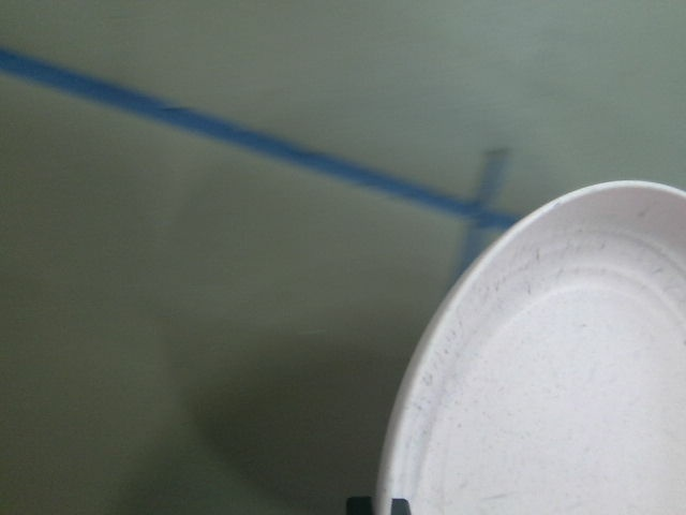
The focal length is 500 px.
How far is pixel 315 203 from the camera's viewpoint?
0.801 ft

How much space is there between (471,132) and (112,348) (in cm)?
20.8

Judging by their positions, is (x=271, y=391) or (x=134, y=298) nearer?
(x=134, y=298)

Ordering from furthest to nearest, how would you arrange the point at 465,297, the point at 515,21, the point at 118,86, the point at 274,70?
the point at 515,21 > the point at 274,70 > the point at 118,86 > the point at 465,297

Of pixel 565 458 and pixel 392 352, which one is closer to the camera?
pixel 565 458

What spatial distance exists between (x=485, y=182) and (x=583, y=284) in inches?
3.50

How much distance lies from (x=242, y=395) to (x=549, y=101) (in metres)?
0.234

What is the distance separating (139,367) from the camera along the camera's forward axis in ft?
0.712

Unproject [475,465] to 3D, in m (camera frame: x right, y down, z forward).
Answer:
(0.048, 0.074, 0.180)

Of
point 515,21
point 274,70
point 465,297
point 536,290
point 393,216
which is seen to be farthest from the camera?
point 515,21

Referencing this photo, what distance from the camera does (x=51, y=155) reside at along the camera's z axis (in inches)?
8.13

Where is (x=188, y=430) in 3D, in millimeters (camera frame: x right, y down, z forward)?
(-70, 77, 224)

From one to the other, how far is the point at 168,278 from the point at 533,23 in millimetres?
242

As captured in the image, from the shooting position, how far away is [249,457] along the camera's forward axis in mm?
234

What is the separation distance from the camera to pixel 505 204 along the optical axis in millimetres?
279

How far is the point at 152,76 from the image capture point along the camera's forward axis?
0.219 m

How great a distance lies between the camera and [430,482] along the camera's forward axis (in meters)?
0.171

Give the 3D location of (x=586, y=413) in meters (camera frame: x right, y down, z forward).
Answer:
(0.100, 0.063, 0.205)

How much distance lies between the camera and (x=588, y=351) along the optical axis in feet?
0.680

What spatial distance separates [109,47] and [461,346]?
190mm

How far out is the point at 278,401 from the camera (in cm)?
23.9

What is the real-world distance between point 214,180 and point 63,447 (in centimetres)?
13.0

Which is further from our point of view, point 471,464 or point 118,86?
point 118,86
